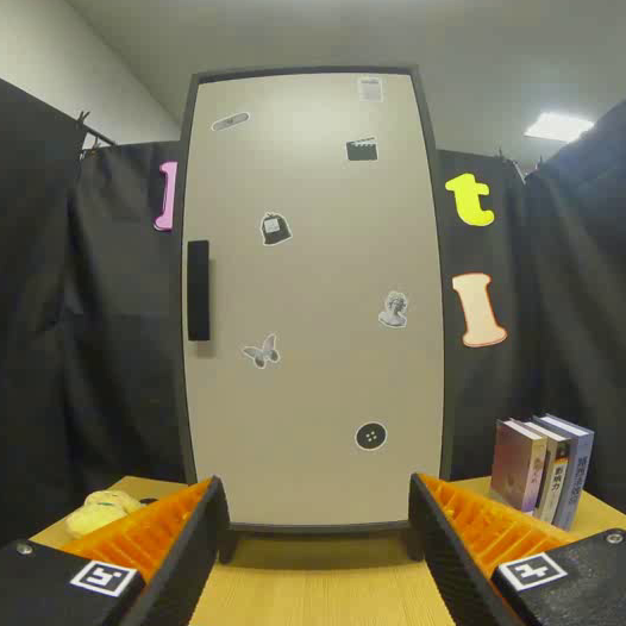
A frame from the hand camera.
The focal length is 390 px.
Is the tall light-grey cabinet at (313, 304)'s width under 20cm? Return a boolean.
False
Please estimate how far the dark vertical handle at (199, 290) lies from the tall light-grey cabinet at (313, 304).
About 147mm.
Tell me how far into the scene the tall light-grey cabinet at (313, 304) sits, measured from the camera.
About 496mm.
